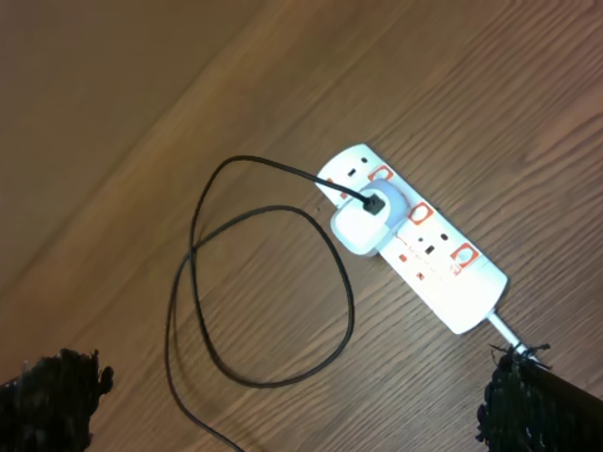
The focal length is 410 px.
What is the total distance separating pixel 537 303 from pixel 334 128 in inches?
10.32

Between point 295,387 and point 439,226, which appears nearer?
point 439,226

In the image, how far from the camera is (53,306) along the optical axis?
23.40 inches

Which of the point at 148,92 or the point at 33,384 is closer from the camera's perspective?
the point at 33,384

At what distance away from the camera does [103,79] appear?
48.9 centimetres

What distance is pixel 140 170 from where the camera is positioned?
1.877ft

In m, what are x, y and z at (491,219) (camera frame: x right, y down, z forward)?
(0.173, -0.006, 0.372)

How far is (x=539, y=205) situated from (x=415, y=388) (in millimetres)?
198

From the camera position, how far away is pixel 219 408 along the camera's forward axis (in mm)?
451

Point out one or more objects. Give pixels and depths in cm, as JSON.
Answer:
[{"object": "rounded adapter", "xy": [366, 220], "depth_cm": 36.1}, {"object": "socket", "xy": [426, 245], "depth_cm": 36.6}]

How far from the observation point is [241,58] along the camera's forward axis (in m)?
0.532

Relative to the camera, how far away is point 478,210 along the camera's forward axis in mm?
379

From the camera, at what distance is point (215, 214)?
0.503 metres

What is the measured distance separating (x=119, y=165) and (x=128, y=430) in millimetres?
357

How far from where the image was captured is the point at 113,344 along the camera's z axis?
53.2 cm

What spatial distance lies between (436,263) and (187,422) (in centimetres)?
33.2

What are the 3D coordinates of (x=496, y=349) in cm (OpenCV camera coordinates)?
(16.8, 10.6, 35.1)

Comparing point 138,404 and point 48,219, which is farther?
point 48,219
